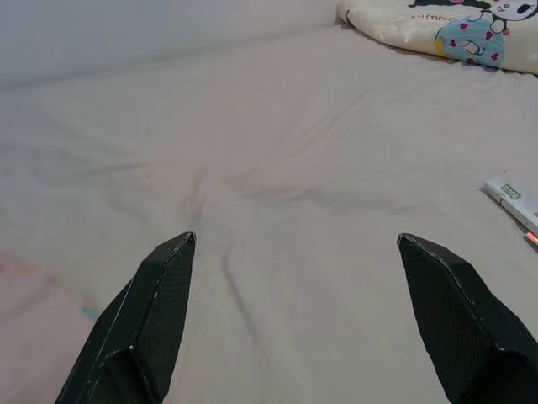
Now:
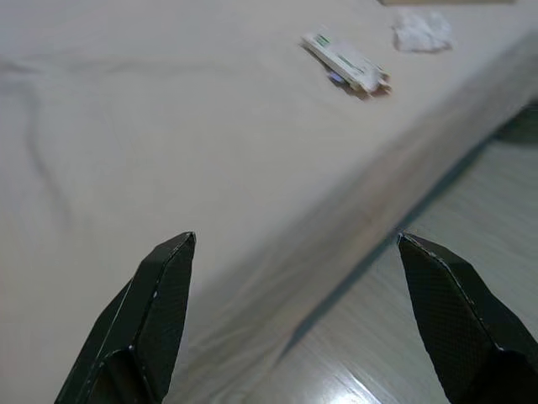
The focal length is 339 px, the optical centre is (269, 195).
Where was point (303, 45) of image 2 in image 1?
[485, 191]
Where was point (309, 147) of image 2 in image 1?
hidden
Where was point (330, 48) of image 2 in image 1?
[523, 202]
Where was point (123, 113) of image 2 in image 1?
[307, 252]
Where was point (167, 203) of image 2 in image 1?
[358, 378]
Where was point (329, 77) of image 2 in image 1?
[526, 238]
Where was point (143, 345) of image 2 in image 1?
on the gripper
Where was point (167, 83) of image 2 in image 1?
[346, 222]
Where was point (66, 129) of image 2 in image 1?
[256, 262]
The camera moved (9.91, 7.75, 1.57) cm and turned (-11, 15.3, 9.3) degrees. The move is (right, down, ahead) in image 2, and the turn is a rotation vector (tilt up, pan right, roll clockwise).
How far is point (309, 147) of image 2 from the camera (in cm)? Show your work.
Match in image 1: hidden, so can't triangulate
Depth by eye ≈ 34.0 cm
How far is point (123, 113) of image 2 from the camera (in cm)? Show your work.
Match in image 1: (307, 252)
Lens distortion: small
Corrected for the turn = (307, 252) rotated by (11, -15.3, -9.3) degrees = (219, 187)
Shift in x = 219 - 123 = 96 px
Pixels from centre = 219 - 269 = -50 px
Depth = (focal length × move right - pixels from centre × move ahead) / shift = (339 × 9.91 - (-50) × 1.57) / 96 = (3359.49 - (-78.5)) / 96 = 3437.99 / 96 = 35.8 cm
